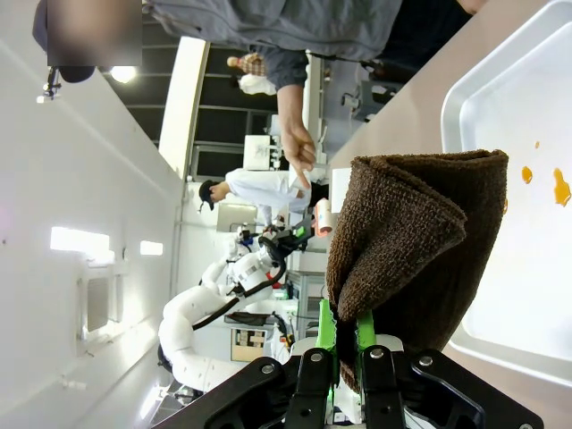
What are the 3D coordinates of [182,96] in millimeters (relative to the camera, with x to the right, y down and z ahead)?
(-1688, -2186, 5143)

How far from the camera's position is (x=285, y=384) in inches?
3.88

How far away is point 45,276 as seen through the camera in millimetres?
1839

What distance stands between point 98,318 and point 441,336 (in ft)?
10.553

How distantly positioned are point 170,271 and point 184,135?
2.317m

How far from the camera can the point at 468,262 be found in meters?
0.129

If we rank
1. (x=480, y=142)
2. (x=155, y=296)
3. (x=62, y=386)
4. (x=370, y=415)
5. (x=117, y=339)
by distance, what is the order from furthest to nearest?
(x=155, y=296)
(x=117, y=339)
(x=62, y=386)
(x=480, y=142)
(x=370, y=415)

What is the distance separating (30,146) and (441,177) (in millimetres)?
2281

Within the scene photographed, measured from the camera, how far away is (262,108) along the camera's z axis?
568.1 cm

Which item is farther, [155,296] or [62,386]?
[155,296]

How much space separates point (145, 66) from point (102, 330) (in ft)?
14.545

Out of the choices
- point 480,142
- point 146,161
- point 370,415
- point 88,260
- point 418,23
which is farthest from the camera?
point 146,161

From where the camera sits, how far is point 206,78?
5.465m

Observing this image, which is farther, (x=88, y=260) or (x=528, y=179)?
(x=88, y=260)

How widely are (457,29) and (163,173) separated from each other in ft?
15.557

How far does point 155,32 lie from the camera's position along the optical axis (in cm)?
486.8

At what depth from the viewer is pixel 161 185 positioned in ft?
15.346

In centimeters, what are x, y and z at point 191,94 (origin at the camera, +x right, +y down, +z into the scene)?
(-153.4, -223.1, 516.0)

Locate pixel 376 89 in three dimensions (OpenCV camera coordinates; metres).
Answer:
(0.723, -1.018, 2.258)

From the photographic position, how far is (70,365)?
6.700 feet

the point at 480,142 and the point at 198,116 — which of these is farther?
the point at 198,116

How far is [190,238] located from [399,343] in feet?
19.003

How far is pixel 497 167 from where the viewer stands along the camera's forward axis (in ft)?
0.361
